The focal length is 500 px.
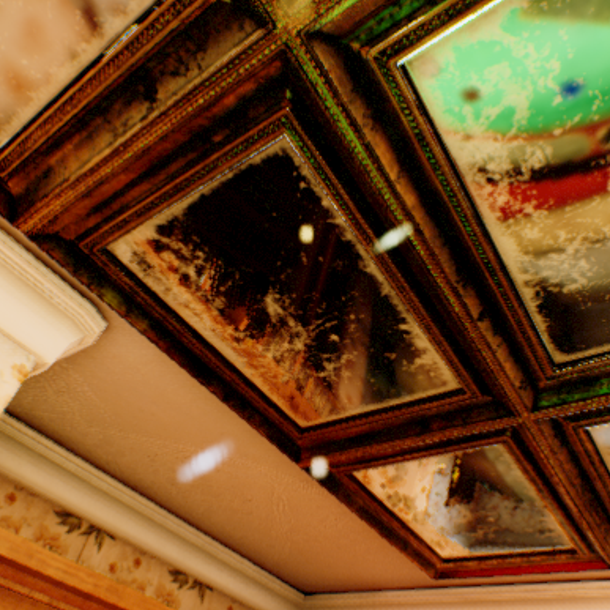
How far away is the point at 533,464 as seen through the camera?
1.96m

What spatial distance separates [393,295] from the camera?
1.50 meters

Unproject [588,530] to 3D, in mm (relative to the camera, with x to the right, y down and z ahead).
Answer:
(1270, 1015, 2179)

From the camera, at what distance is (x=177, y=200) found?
1.37m

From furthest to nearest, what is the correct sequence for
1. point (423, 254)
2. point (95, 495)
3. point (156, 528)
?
point (156, 528)
point (95, 495)
point (423, 254)

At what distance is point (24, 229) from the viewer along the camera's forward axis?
4.93 feet

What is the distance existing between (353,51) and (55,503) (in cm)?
253

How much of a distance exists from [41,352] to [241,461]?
3.67 feet

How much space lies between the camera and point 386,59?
105cm

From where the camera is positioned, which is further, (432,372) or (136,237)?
(432,372)

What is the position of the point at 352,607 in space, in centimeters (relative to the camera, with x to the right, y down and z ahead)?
(33, 212, 340)

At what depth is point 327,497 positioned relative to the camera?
2.52 meters

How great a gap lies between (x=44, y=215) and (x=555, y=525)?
2469 millimetres

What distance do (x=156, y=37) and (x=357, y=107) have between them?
1.45 feet

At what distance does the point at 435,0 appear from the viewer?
3.19 feet

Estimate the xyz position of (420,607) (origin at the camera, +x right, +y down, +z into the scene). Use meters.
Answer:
(0.75, 1.97, 3.14)

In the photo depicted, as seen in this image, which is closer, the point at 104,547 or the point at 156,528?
the point at 104,547

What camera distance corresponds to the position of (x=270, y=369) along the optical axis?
184 cm

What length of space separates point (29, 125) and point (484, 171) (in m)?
1.11

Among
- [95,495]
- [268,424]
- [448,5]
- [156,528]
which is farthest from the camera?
[156,528]

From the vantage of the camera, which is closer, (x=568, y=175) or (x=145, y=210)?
(x=568, y=175)

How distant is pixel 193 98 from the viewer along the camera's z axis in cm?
114

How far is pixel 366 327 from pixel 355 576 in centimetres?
240
